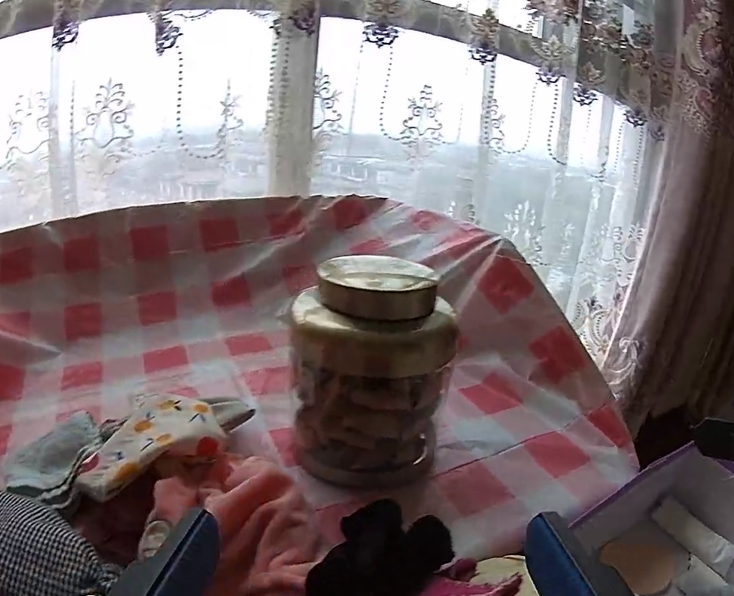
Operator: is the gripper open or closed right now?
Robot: it's open, with a wide gap between the two fingers.
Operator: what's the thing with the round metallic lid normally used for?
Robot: it's normally used for storing things like food or snacks.
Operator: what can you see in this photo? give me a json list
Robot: ["clear jar with a metallic lid", "red and white checked tablecloth", "black fabric item", "pink cloth", "white cloth with an orange fruit-like print", "grey cloth", "black and white checked fabric", "open box with a purple edge", "sheer patterned curtains", "window", "gripper fingers"]
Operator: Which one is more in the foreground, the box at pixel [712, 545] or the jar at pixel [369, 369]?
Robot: the jar
